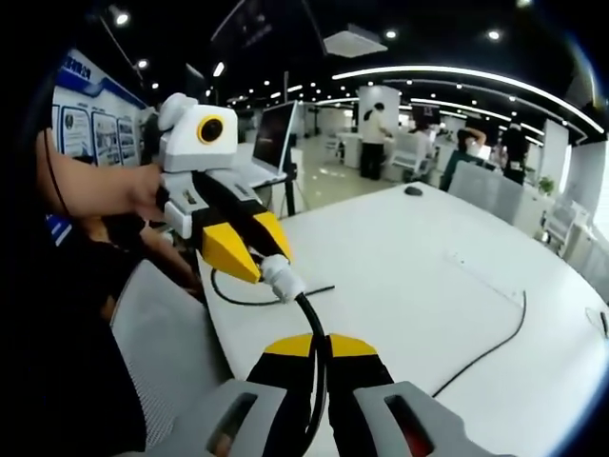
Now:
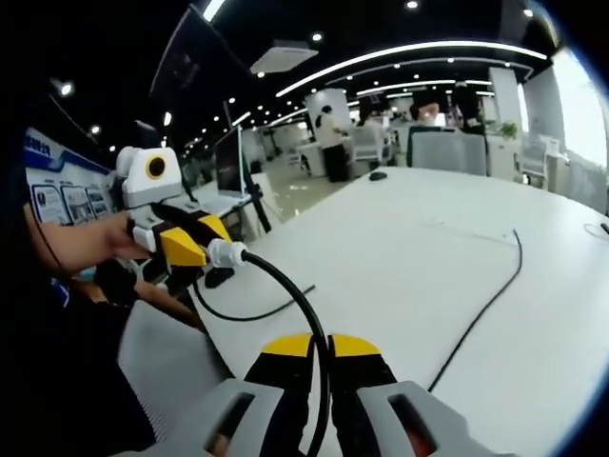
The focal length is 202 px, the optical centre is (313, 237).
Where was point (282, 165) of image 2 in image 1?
[318, 145]
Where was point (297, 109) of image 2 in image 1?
[348, 97]
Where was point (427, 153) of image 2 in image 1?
[464, 183]
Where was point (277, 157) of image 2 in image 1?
[315, 136]
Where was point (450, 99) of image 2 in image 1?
[500, 135]
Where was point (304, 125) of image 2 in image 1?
[350, 113]
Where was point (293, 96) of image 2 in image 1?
[349, 83]
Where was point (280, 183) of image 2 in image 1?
[311, 162]
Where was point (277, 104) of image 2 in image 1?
[330, 86]
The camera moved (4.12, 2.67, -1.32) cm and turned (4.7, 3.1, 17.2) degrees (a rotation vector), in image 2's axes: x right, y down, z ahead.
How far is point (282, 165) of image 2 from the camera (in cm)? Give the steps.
Same point in image 1: (318, 145)
Lens distortion: too large to triangulate
Depth by eye ≈ 515.3 cm
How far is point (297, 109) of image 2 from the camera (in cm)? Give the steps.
Same point in image 1: (348, 97)
Lens distortion: too large to triangulate
Depth by eye ≈ 522.4 cm
